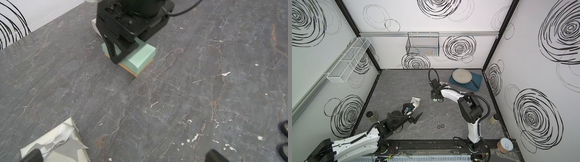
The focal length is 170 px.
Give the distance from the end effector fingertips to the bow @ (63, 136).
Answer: ~157 millimetres
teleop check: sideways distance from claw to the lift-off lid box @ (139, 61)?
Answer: 23 millimetres to the right
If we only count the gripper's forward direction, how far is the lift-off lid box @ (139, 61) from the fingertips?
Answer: ~172 millimetres
